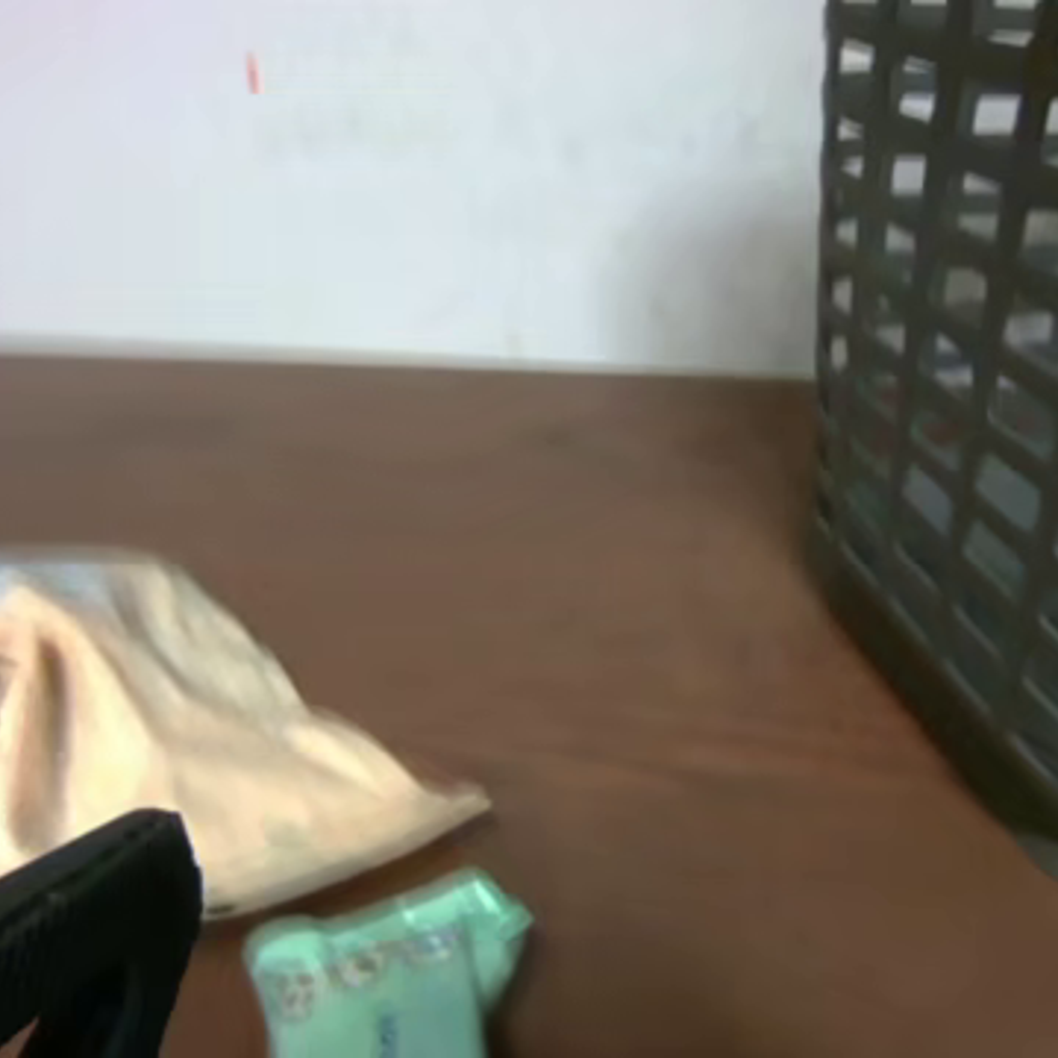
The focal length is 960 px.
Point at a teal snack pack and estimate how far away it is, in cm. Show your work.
Pixel: (383, 980)
Edges: (266, 1017), (517, 952)
Apparent size = sqrt((517 - 266)**2 + (1017 - 952)**2) = 259 px
Physical size ~ 5.7 cm
Depth = focal length * physical size / apparent size = 960 * 5.7 / 259 = 21.1 cm
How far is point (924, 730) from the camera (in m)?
0.354
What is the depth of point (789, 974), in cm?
26.8
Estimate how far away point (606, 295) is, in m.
0.600
